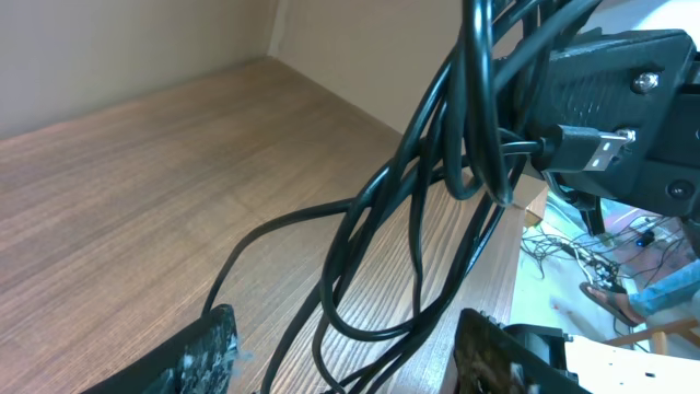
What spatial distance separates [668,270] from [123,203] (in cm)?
260.0

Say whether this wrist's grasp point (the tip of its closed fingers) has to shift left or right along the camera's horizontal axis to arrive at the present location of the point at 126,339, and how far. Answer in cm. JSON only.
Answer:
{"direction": "left", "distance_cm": 24.7}

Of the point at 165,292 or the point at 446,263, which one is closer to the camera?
the point at 165,292

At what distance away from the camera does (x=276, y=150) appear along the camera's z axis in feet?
2.299

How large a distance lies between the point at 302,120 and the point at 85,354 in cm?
57.5

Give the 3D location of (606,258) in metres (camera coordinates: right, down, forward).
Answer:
(1.703, 0.406, 2.335)

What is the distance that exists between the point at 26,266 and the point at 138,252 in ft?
0.366

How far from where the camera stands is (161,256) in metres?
0.468

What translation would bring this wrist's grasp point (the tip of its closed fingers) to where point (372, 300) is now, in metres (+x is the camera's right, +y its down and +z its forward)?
(0.034, 0.121, 0.439)

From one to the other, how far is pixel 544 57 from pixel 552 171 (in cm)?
4.6

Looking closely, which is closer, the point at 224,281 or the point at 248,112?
the point at 224,281

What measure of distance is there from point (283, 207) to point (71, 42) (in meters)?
0.405

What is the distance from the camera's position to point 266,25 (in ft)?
2.963

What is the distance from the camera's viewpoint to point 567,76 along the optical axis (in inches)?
5.24

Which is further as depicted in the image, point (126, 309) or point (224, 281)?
point (224, 281)

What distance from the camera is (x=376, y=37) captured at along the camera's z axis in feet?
2.714

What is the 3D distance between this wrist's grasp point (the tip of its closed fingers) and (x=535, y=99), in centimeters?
10.5

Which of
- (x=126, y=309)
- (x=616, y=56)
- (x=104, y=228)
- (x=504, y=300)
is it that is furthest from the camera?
(x=504, y=300)

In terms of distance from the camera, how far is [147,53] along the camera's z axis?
2.136 ft

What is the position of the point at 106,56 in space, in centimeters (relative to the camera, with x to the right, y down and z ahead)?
(-41.0, -23.8, 59.0)

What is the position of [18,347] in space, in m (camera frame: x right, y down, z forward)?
(-0.333, 0.150, 0.352)

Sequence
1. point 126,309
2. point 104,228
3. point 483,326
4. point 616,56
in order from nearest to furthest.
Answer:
point 483,326 < point 616,56 < point 126,309 < point 104,228

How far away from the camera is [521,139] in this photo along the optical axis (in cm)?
13.7

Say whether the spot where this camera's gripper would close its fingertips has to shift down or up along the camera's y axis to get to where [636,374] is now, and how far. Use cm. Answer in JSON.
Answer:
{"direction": "down", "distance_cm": 13.2}

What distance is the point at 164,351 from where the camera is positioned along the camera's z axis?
0.066 meters

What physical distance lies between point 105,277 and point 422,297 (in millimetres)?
443

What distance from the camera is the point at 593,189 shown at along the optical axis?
154 mm
